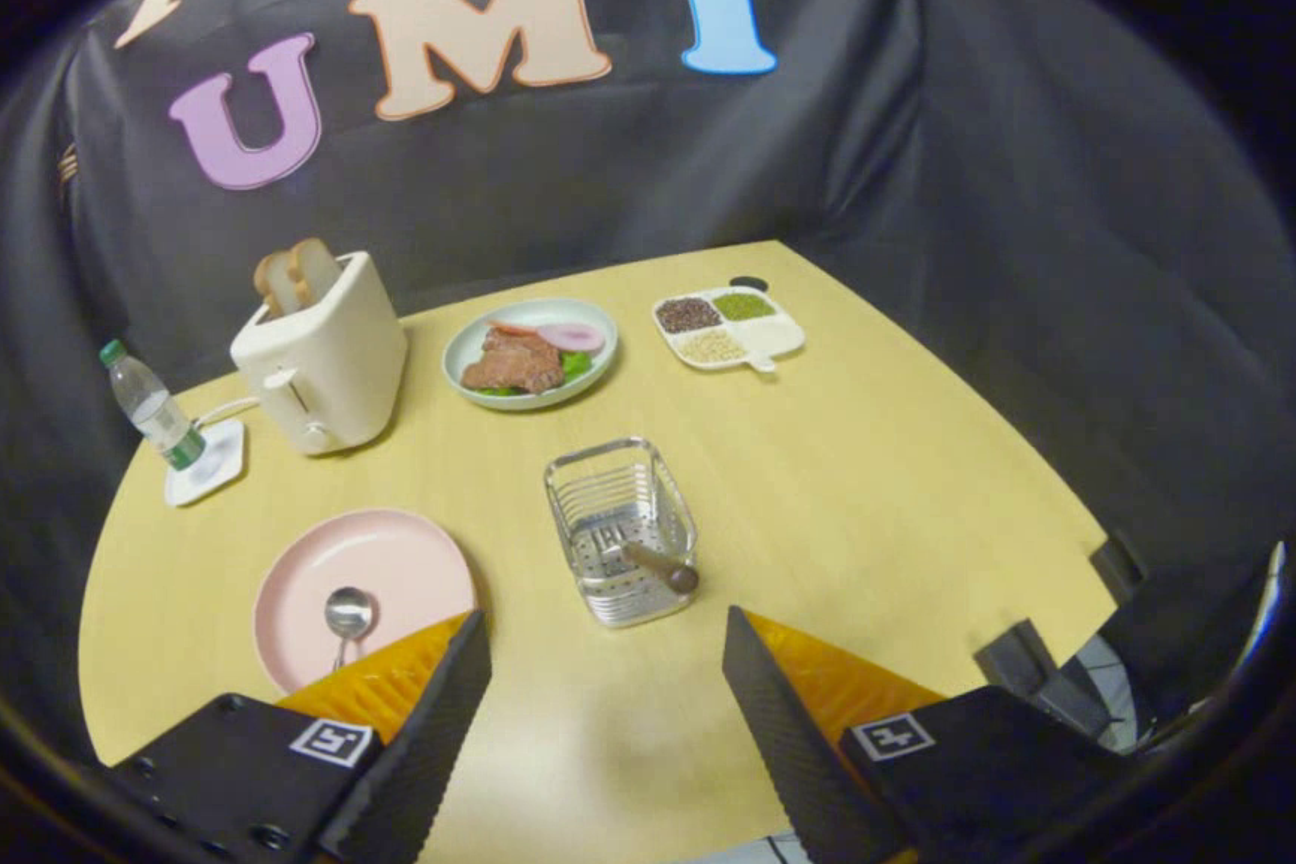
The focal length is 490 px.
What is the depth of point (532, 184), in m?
0.659
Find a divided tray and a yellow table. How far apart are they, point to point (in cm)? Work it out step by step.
Divided tray: at (727, 326), depth ≈ 55.6 cm
Yellow table: at (876, 500), depth ≈ 37.4 cm
Offset in the image plane ≈ 22.8 cm
Depth offset = 55.6 - 37.4 = 18.2 cm
Distance = √(offset in the image plane² + depth offset²) = √(22.8² + 18.2²) = 29.2 cm
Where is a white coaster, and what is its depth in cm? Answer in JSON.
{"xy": [207, 464], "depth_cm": 47.2}
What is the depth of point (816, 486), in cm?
39.4
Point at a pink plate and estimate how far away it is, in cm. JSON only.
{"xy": [365, 574], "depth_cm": 35.6}
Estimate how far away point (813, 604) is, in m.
0.312
